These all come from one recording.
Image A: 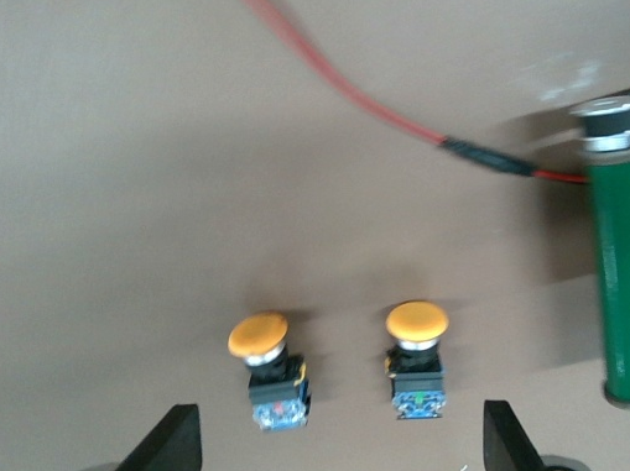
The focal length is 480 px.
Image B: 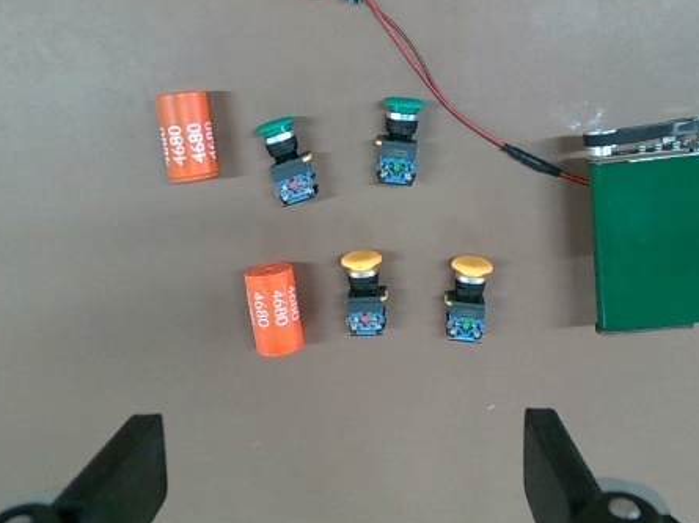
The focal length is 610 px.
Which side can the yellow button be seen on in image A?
right
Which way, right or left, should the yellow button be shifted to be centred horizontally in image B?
left
